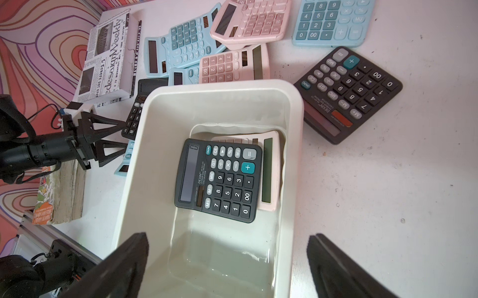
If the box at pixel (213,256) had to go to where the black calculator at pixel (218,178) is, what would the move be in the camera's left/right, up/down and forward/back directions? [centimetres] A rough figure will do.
1 right / 14 up / 2 back
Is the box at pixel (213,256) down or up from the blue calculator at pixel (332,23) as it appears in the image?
down
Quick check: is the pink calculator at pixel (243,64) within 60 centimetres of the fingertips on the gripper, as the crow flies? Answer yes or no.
yes
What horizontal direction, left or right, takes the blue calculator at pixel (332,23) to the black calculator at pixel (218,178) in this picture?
left
